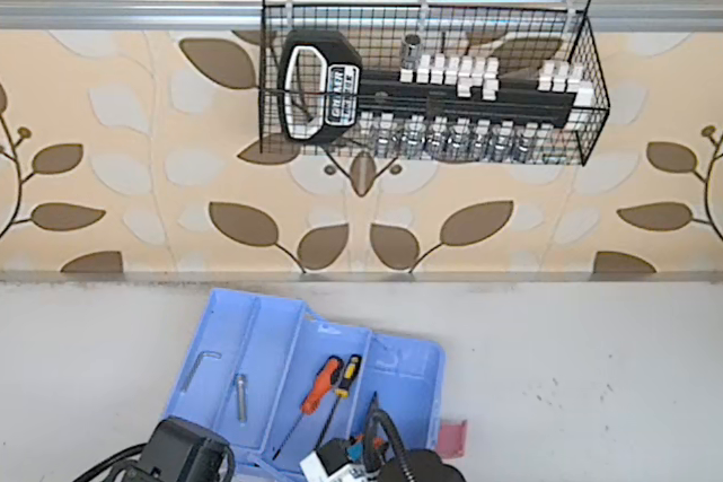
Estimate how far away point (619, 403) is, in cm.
109.2
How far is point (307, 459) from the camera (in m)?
0.791
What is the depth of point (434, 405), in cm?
100.1
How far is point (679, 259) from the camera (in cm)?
124.5
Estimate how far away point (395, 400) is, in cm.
109.6
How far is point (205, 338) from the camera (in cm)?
102.1
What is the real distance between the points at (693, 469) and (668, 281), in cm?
33.0
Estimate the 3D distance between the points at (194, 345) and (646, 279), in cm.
72.0
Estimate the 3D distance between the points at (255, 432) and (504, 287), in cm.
49.9
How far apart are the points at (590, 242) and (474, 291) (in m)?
0.183
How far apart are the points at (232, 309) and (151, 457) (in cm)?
40.6
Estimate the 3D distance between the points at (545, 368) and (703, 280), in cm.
31.2
